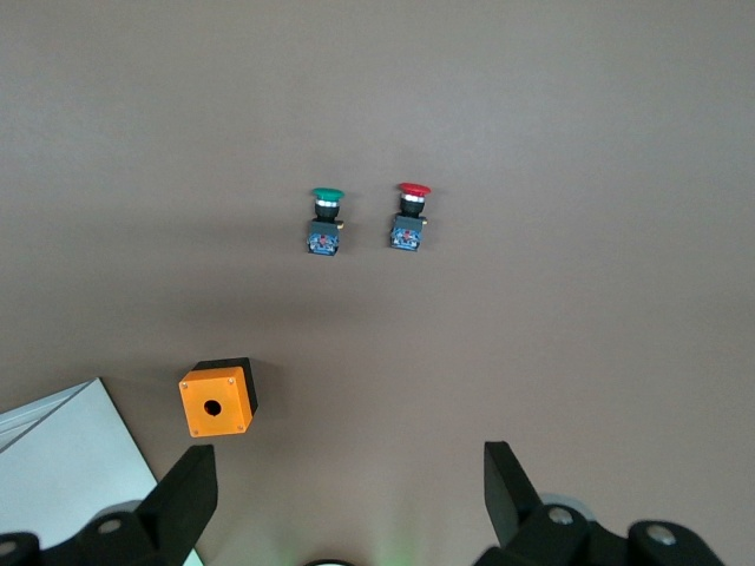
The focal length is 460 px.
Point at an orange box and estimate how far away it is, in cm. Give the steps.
Position in the image: (218, 395)
Opposite edges: (215, 361), (221, 434)
Apparent span = √((221 − 215)² + (434 − 361)²) = 73 px
Real span ≈ 9.4 cm
Distance from the camera = focal length × real span / apparent span = 460 × 9.4 / 73 = 59.2 cm
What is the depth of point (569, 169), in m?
0.56
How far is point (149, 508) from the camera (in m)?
0.11
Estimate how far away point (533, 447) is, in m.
0.65
